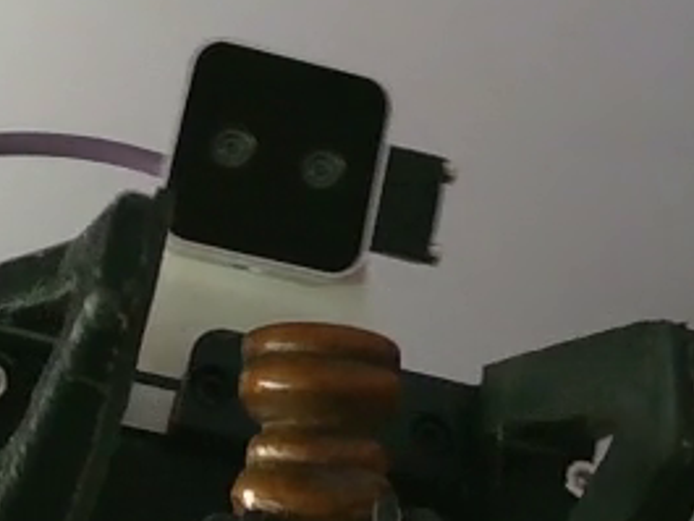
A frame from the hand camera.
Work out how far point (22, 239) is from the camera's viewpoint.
0.655 meters
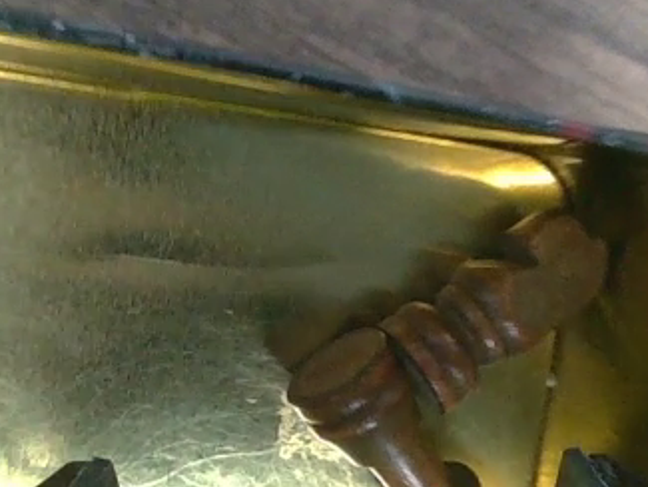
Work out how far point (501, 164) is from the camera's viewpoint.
0.133 meters
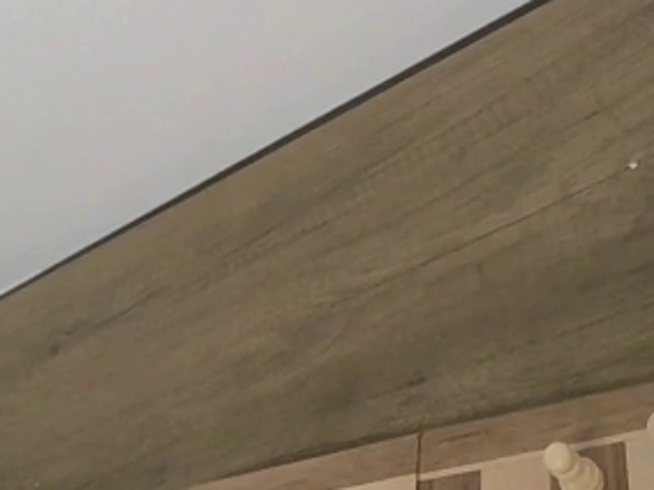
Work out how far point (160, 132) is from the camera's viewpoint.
0.689 meters
